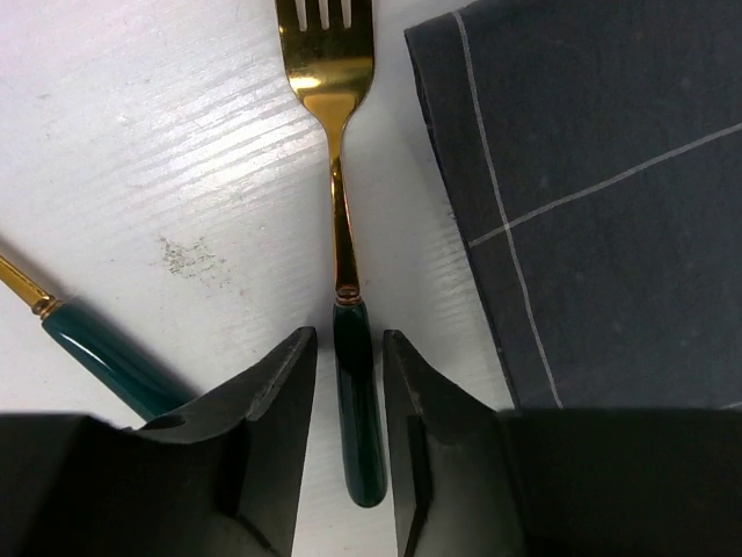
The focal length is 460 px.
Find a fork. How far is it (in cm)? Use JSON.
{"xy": [328, 58], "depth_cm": 11.4}
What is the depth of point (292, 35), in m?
0.112
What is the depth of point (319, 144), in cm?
12.4
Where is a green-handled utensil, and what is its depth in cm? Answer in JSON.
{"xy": [88, 339], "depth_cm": 14.0}
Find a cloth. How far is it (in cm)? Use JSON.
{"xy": [583, 118], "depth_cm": 11.8}
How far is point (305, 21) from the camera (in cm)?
11.0
